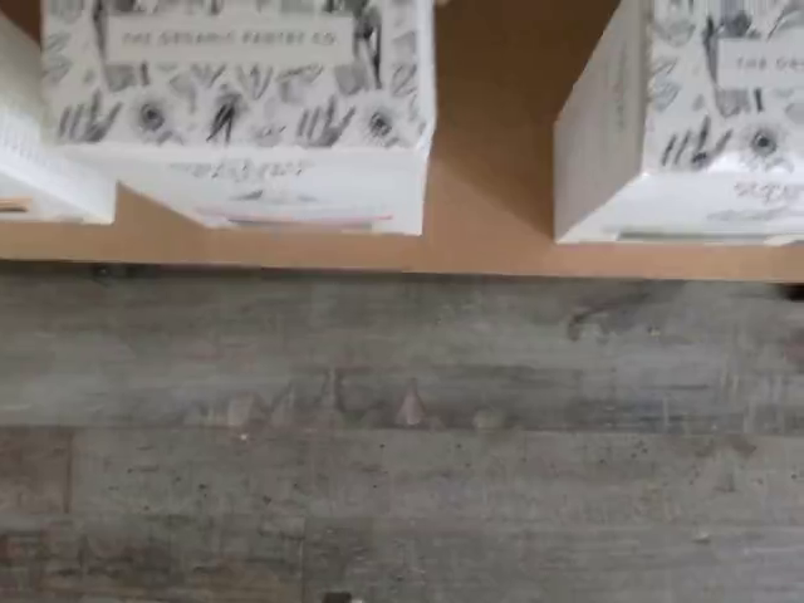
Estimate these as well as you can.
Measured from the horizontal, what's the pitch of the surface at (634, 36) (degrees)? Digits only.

88

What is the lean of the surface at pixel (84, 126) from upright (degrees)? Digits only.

84

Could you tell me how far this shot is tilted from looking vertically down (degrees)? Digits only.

3

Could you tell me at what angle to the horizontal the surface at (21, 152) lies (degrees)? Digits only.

88

